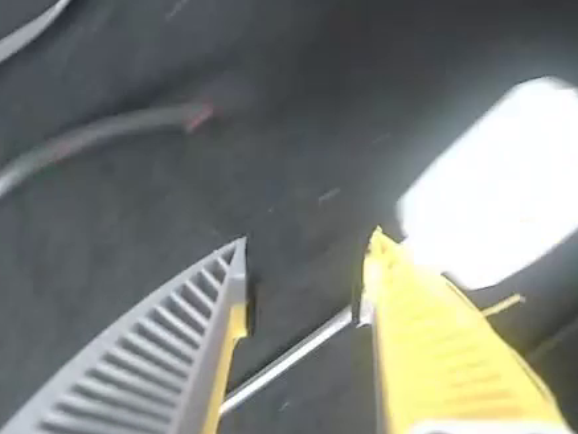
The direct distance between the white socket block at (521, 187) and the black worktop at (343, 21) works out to 6.5 cm.
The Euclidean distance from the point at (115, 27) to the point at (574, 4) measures 11.6 cm.
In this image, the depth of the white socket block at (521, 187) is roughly 16.1 cm.
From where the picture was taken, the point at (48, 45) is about 15.5 cm away.
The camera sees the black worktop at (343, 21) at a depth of 15.0 cm.
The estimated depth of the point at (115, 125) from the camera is 16.0 cm.
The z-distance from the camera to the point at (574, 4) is 14.6 cm.
